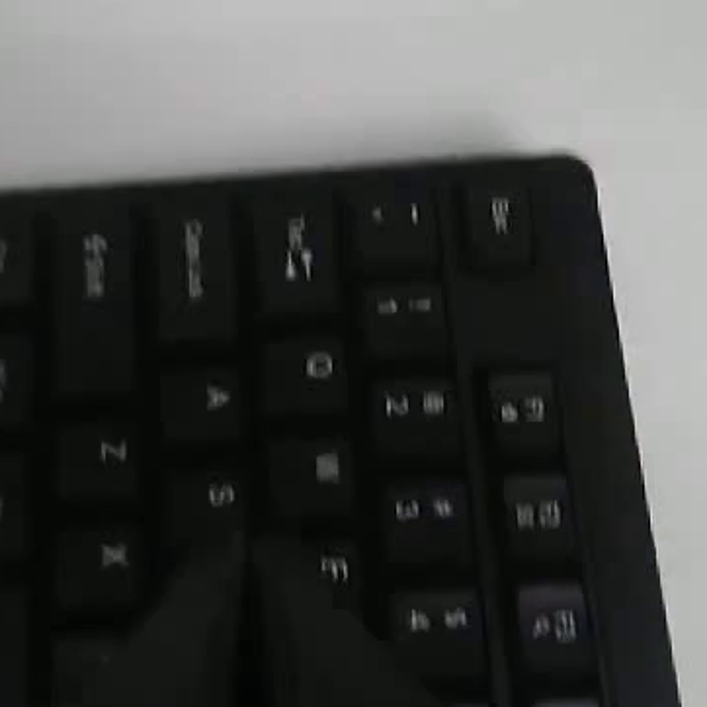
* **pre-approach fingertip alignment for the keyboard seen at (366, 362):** 2.2 cm right; 1.7 cm up
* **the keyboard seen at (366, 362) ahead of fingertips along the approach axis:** 6.1 cm
